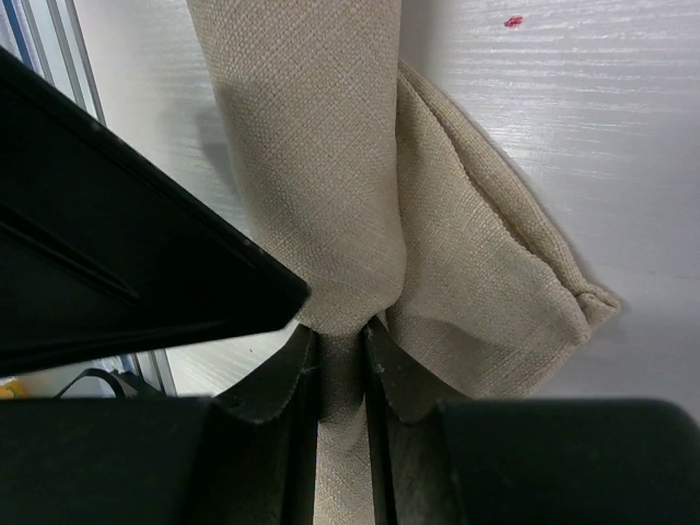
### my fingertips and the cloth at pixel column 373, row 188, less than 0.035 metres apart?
no

